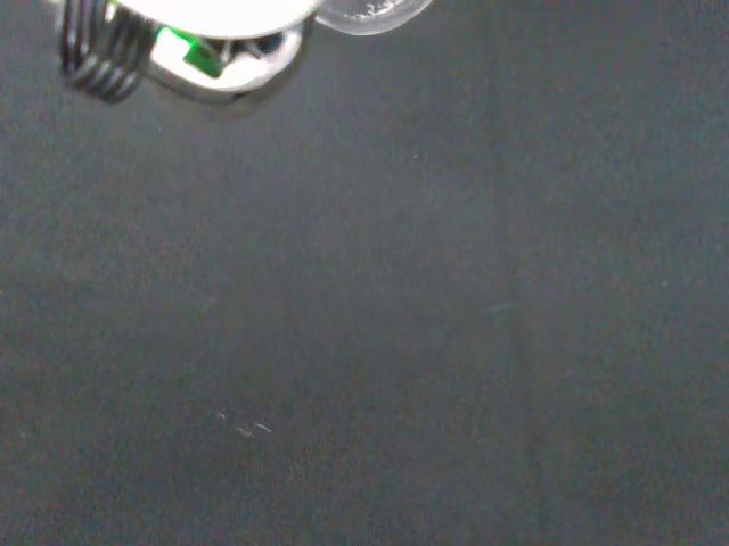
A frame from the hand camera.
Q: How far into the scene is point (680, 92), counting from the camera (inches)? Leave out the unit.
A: 13.4
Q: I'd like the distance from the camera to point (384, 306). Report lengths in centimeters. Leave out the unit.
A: 26.7
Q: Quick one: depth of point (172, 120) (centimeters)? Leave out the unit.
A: 28.5
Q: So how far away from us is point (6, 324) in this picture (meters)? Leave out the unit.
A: 0.240
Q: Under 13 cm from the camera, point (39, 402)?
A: no
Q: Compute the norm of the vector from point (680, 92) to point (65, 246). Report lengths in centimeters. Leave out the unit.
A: 28.6
